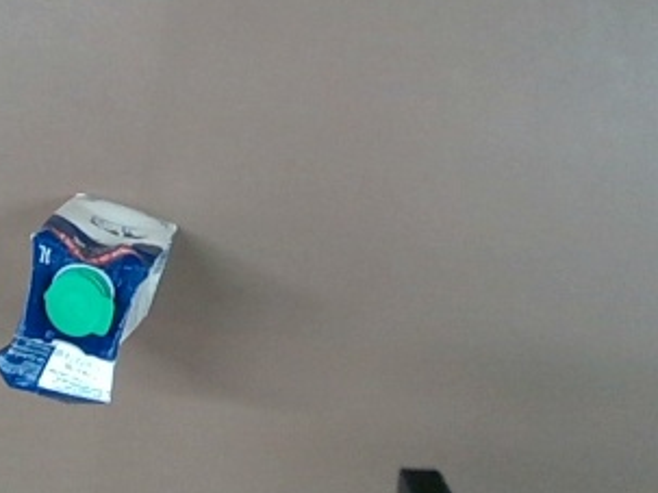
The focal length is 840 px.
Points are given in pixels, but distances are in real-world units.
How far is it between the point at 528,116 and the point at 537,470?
254 millimetres

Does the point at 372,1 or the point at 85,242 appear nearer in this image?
the point at 85,242

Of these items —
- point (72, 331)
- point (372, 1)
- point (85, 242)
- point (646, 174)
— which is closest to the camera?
point (72, 331)

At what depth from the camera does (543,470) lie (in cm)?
64.2

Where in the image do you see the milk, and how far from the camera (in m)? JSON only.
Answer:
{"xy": [83, 302], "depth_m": 0.385}

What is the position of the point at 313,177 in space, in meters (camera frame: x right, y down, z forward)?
(-0.012, -0.049, 0.592)

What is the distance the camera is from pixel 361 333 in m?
0.61

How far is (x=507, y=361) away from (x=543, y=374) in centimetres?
2.8

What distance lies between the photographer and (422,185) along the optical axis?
0.60m

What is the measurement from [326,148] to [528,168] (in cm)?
14.2

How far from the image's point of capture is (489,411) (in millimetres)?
631

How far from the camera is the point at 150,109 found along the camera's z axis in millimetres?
572

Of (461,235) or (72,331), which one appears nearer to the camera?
(72,331)

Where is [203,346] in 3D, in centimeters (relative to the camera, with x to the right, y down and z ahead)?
(-9.1, 7.1, 60.1)

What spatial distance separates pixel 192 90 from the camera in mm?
573

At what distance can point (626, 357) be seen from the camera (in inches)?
25.07

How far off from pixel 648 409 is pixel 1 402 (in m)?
0.47

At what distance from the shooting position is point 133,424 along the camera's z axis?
0.60 m
